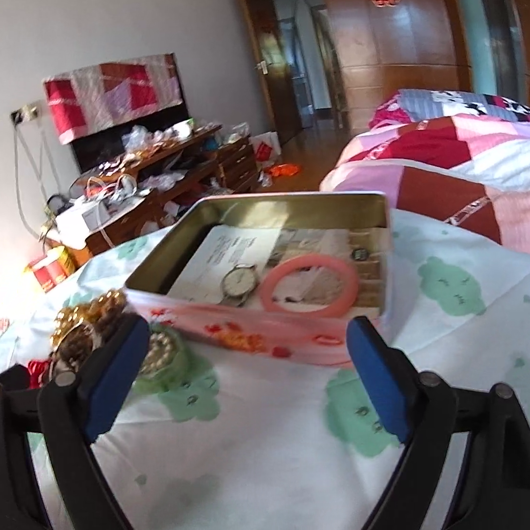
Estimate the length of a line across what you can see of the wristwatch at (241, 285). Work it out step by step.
Actual size ≈ 3.2 cm
Endpoints: (220, 285), (257, 286)
Size in pixels = √((257 - 220)² + (286 - 285)²) = 37 px
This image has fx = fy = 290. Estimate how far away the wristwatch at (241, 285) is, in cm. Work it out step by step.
Distance = focal length × actual size / size in pixels = 290 × 3.2 / 37 = 25.1 cm
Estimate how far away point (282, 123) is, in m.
3.114
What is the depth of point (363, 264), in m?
0.231
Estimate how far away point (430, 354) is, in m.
0.145
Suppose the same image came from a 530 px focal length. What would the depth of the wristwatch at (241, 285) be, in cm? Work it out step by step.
Distance = focal length × actual size / size in pixels = 530 × 3.2 / 37 = 45.8 cm
